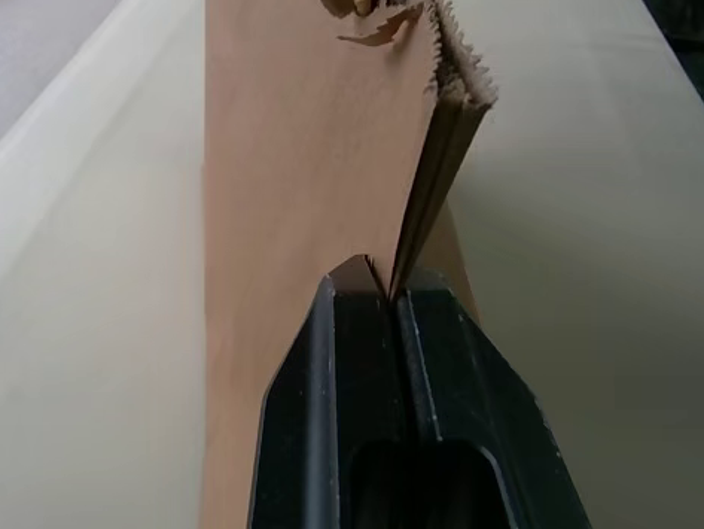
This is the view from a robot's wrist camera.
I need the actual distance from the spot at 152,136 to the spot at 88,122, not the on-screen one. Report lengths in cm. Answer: Approximately 4.3 centimeters.
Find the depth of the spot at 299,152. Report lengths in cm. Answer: Roughly 12.7 centimeters.
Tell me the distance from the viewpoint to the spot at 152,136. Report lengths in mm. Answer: I'd say 309 millimeters.
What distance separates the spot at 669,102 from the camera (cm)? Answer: About 32.2 centimeters from the camera.
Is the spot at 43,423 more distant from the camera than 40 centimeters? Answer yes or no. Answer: no
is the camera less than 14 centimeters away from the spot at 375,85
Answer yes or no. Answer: yes
